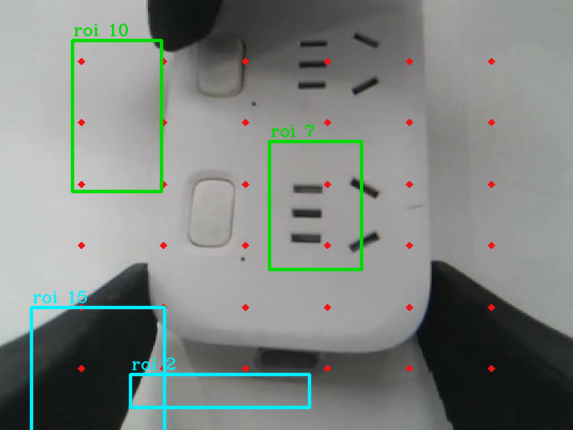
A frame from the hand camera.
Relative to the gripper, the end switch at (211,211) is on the left.
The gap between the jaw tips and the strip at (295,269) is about 0.7in.
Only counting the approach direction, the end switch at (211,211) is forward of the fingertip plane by 0.2in.
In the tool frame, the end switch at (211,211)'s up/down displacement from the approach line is 1.1in up.
